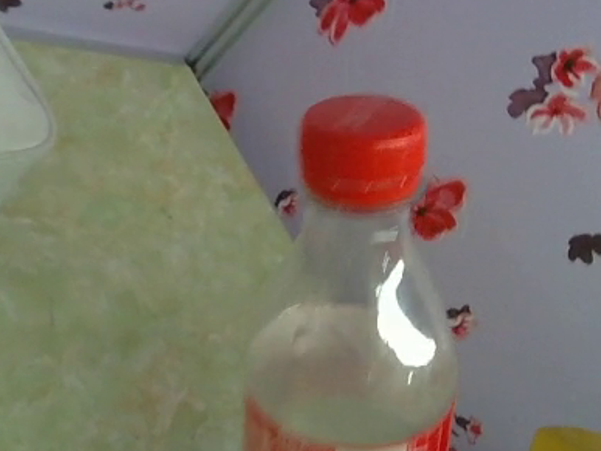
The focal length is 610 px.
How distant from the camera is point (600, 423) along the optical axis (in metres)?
0.67

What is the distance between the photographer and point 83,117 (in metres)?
0.61

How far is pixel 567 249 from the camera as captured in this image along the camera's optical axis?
67.3 cm

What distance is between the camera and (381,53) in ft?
2.48

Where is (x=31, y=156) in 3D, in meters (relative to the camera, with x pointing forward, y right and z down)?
(0.415, -0.190, -0.049)

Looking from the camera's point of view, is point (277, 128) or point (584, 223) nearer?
point (584, 223)

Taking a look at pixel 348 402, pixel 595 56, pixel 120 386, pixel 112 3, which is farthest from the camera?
pixel 112 3

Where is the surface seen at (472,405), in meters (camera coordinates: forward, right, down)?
(0.738, 0.201, 0.211)

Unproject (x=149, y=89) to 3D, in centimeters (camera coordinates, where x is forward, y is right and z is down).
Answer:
(73.1, -18.4, -16.6)

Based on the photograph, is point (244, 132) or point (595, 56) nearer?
point (595, 56)

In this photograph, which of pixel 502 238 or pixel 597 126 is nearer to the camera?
pixel 597 126

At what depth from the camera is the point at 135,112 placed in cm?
68.3

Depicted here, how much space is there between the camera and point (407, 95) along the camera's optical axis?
0.74 m

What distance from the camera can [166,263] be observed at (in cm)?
58.2

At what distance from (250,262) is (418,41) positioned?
1.066ft

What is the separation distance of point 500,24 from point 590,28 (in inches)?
3.47

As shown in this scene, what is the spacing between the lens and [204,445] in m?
0.49

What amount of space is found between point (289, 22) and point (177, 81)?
169mm

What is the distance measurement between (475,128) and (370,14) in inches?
7.55

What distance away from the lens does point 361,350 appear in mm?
164

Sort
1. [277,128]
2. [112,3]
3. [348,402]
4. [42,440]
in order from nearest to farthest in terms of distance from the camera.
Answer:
[348,402] → [42,440] → [112,3] → [277,128]

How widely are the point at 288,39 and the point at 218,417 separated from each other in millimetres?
512

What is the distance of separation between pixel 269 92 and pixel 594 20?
1.293ft
